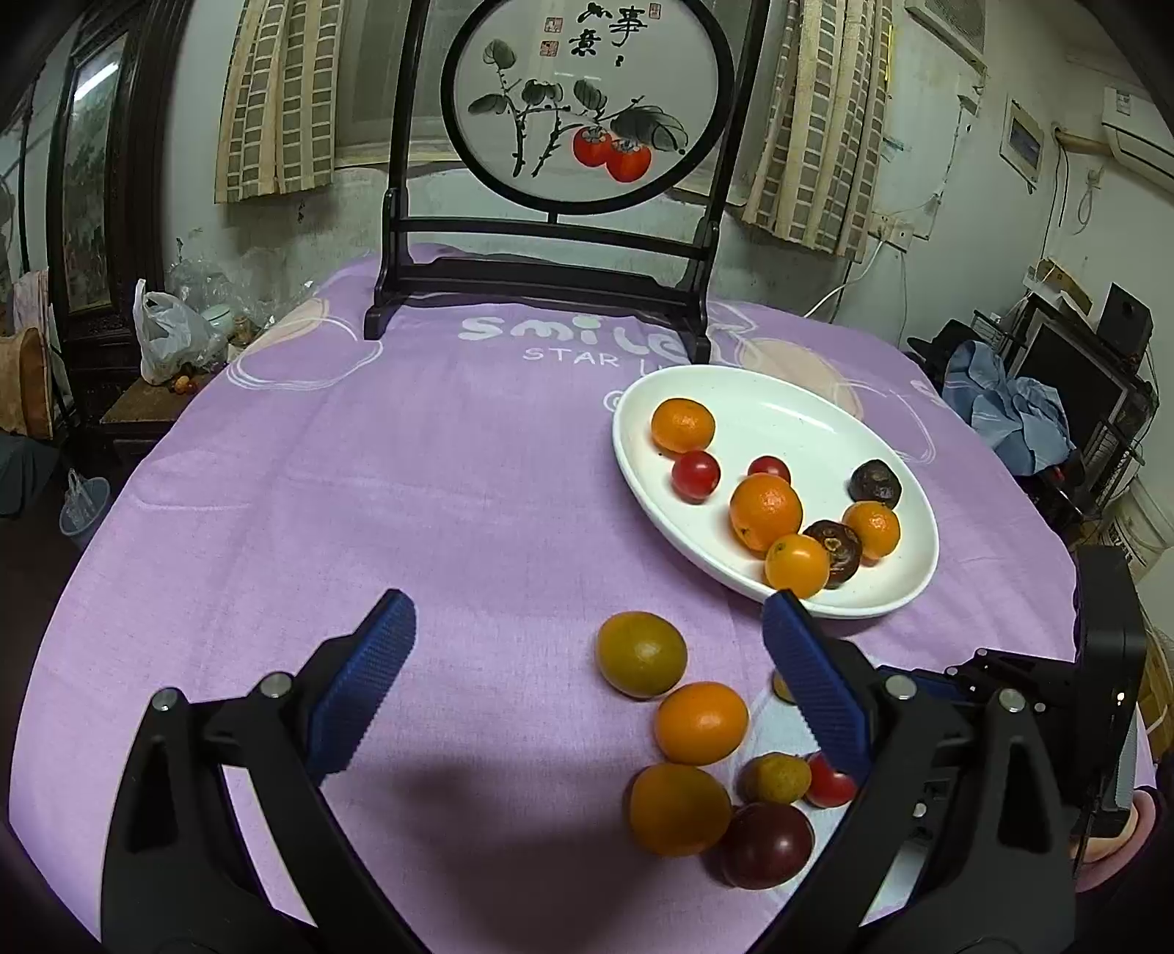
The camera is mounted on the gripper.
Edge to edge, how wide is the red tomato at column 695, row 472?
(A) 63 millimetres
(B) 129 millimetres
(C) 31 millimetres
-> (C) 31 millimetres
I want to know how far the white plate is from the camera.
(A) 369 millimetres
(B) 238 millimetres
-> (A) 369 millimetres
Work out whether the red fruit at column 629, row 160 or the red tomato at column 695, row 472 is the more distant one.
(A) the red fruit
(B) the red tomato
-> (A) the red fruit
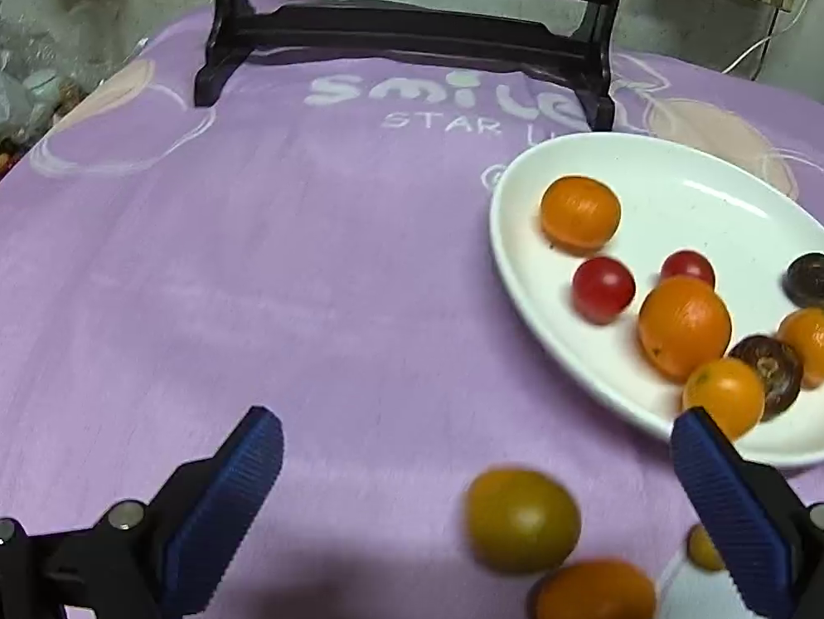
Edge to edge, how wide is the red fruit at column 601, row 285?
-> 31 millimetres
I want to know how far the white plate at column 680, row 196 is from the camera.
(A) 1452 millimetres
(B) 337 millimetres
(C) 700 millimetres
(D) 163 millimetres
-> (B) 337 millimetres
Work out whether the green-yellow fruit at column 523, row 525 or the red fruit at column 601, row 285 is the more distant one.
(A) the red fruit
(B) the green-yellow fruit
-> (A) the red fruit
